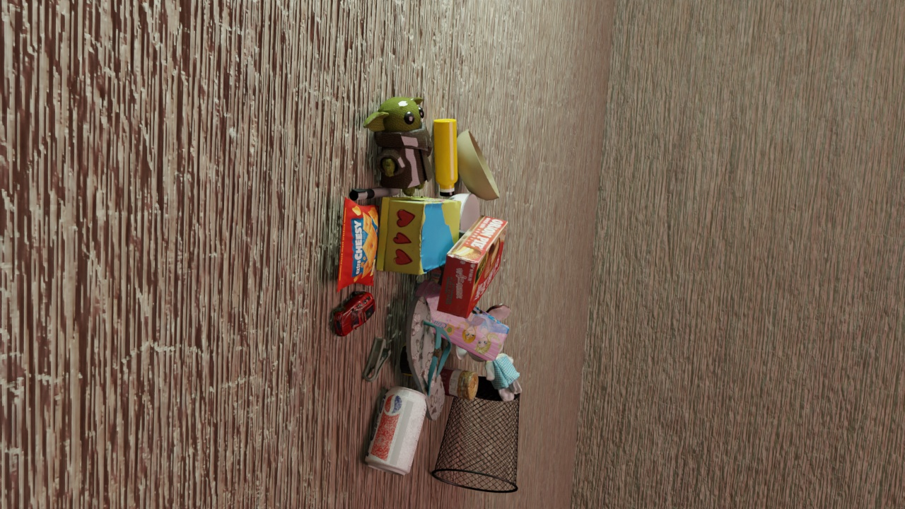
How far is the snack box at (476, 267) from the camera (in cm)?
120.4
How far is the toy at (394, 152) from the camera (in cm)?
102.9
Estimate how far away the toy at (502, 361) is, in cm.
138.5
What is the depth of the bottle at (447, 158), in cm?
123.8
